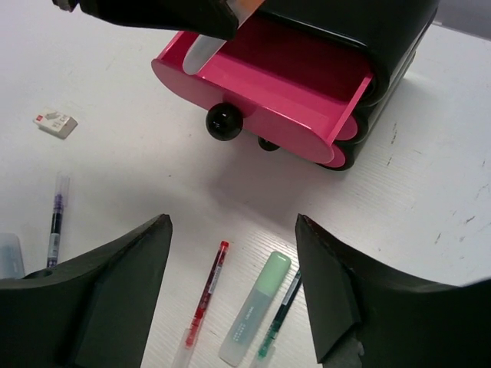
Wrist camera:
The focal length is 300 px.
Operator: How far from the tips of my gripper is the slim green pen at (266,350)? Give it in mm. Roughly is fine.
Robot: 206 mm.
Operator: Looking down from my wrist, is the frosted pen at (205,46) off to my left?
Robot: Yes.
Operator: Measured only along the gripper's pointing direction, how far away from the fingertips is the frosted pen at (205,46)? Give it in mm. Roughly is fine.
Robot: 125 mm.
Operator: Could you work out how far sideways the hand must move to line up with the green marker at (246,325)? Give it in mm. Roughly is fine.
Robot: 7 mm right.
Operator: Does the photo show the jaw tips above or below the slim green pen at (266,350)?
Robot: Above.
